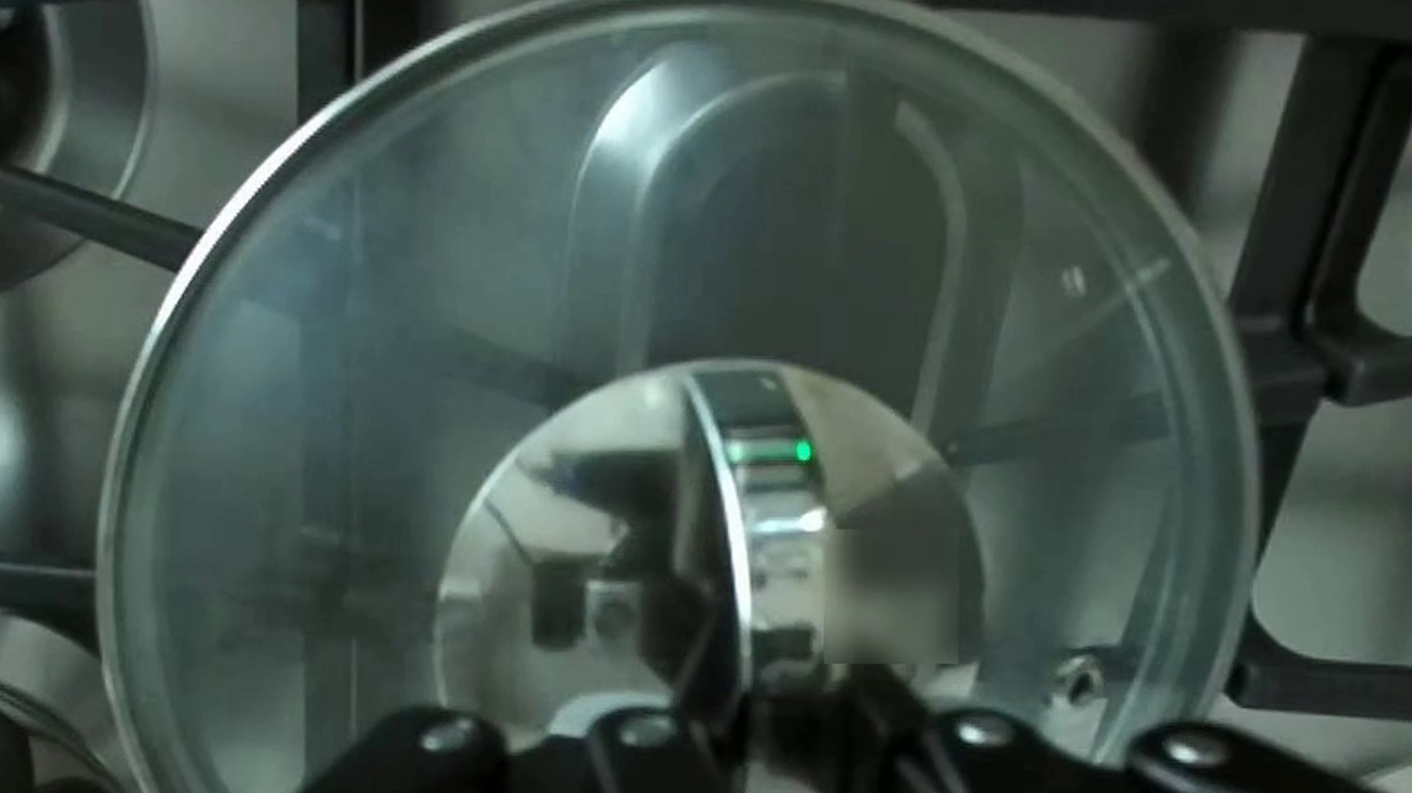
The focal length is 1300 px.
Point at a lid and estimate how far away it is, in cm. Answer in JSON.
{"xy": [711, 170], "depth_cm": 18.9}
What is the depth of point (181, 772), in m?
0.203
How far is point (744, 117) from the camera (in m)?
0.187
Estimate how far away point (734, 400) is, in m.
0.171
